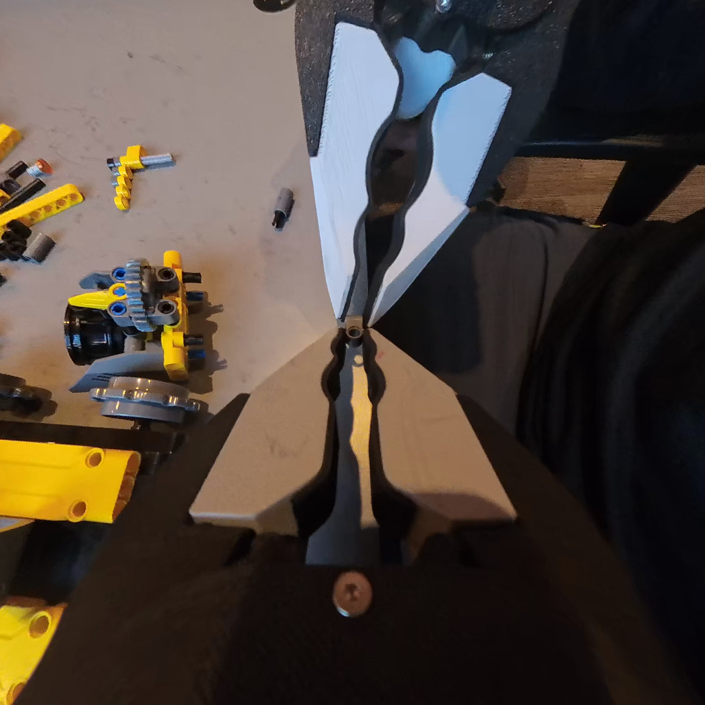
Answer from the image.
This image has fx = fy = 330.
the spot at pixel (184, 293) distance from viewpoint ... 6.4 inches.
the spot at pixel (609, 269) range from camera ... 9.7 inches.
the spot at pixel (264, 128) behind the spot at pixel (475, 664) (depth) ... 7.3 inches.
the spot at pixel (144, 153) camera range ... 8.8 inches.
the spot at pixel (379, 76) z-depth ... 4.7 inches.
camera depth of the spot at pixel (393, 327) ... 10.5 inches.
